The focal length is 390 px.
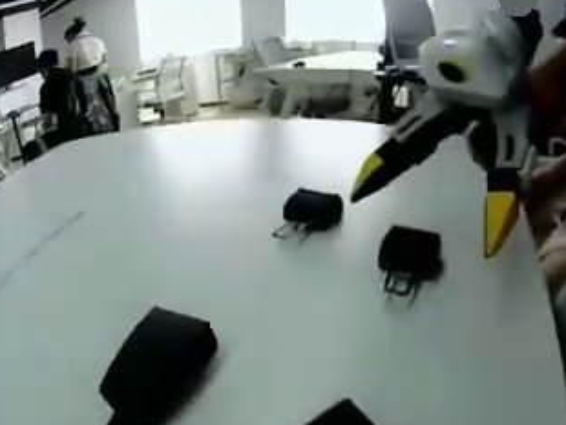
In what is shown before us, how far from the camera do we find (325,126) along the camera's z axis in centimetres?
70.2

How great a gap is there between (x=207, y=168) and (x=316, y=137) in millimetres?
195

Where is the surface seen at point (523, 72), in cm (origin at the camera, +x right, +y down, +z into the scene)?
(18.9, -13.3, 26.5)

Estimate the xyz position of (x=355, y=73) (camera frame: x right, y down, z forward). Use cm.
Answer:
(34.6, -73.5, 189.4)

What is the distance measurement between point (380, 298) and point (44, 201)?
0.543 meters

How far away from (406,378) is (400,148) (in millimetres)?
191

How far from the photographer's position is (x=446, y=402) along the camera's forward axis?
185mm

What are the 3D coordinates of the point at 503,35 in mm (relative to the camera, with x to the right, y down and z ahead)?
(161, -153, 247)

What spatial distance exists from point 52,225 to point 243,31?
14.868ft

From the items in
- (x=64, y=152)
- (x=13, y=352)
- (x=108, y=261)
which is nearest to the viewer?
(x=13, y=352)

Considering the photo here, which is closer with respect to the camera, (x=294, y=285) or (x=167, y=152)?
(x=294, y=285)

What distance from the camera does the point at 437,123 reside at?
315mm

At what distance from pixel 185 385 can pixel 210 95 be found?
15.648 ft

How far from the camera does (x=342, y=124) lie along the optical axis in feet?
2.334

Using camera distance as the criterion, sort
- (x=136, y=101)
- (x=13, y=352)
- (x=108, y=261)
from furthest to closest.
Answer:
1. (x=136, y=101)
2. (x=108, y=261)
3. (x=13, y=352)

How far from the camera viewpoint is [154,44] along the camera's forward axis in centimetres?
466.5

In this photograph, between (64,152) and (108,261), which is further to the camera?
(64,152)

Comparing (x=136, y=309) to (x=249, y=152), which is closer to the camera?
(x=136, y=309)

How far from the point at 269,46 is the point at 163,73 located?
180.5cm

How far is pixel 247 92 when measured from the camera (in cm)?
447.1

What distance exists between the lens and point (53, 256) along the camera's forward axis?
1.247 ft

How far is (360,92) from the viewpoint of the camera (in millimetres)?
2915

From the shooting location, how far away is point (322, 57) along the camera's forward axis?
2492 mm
